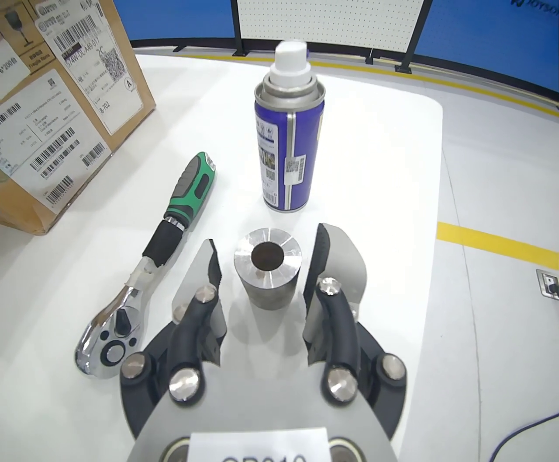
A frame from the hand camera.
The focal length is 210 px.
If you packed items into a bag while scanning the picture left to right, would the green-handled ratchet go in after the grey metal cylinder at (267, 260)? no
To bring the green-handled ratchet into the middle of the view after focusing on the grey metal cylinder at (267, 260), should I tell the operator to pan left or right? left
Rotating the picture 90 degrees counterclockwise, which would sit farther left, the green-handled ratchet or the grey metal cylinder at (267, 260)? the grey metal cylinder
